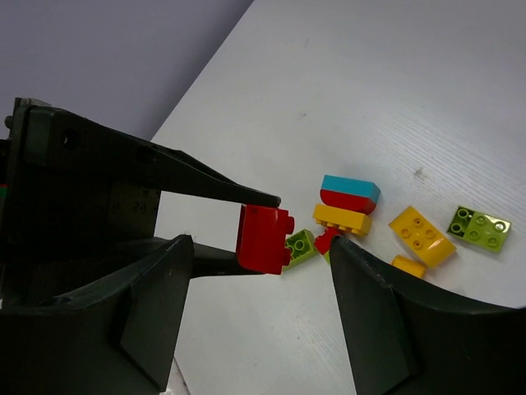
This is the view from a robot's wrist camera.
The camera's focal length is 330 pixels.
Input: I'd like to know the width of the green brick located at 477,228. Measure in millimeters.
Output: 30
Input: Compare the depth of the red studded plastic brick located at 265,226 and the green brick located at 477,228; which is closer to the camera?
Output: red studded plastic brick
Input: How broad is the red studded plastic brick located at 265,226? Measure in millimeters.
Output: 24
